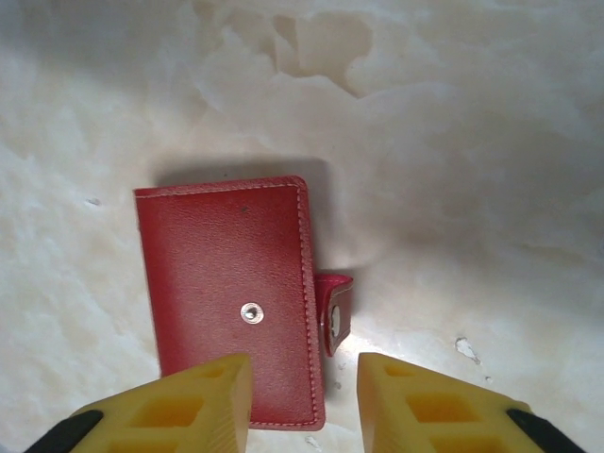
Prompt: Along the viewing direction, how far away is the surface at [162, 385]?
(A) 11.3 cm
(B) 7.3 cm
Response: (B)

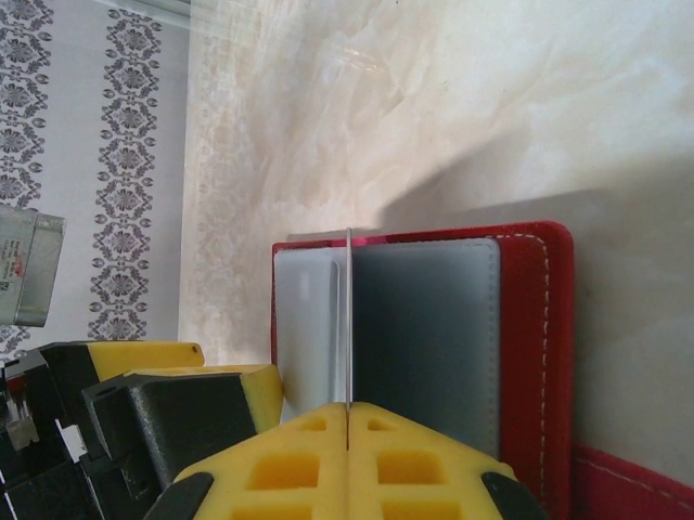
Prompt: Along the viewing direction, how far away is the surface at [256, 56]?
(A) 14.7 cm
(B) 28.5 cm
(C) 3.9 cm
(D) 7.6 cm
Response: (B)

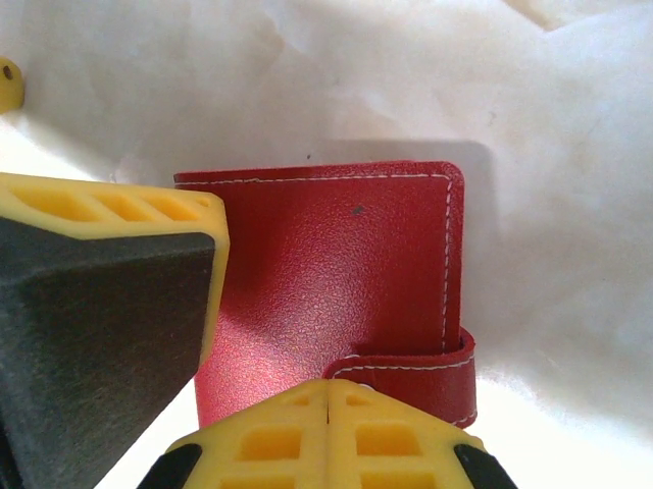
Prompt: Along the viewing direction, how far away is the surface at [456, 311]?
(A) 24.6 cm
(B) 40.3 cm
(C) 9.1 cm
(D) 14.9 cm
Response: (C)

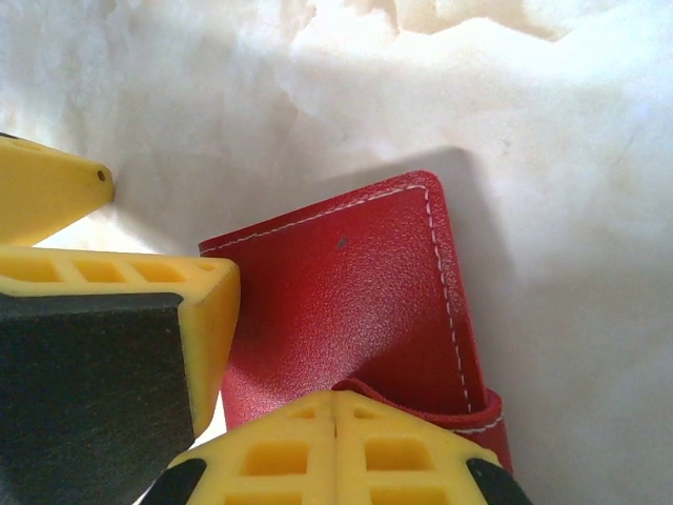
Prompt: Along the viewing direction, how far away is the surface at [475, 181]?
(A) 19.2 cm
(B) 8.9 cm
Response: (B)

